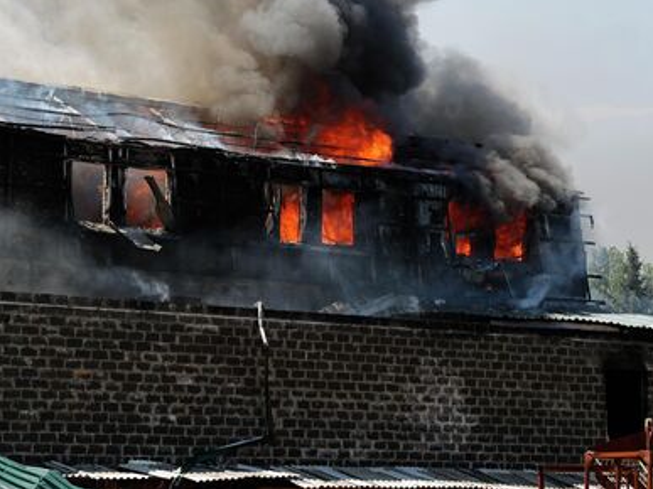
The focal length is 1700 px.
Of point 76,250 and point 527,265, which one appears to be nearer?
point 76,250

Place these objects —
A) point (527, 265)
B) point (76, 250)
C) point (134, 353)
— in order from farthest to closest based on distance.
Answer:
1. point (527, 265)
2. point (76, 250)
3. point (134, 353)

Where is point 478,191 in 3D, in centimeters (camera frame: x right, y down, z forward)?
(335, -117, 3765)

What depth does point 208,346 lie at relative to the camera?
91.7 ft

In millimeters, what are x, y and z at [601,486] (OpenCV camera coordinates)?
(4505, 3966, 27984)

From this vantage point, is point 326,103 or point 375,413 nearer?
point 375,413

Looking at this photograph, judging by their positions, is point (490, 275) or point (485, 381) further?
point (490, 275)

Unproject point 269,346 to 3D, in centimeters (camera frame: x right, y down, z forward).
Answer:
(-96, 171, 2848)

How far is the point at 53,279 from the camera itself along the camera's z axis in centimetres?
3265

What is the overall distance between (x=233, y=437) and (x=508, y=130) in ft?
48.0

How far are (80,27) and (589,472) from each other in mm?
19627

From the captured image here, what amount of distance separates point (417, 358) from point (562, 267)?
10.3 metres

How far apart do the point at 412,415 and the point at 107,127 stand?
8.99 metres

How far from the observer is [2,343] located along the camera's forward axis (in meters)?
26.0

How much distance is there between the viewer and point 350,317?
29.2 m

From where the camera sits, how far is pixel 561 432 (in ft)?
103

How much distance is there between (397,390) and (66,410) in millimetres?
6246

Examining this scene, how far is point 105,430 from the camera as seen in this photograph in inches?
1051

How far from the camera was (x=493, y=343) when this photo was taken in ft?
101

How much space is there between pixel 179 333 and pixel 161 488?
2.89 metres

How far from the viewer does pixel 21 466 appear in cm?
2446

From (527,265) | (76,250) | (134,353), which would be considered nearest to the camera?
(134,353)

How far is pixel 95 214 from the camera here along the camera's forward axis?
3367cm
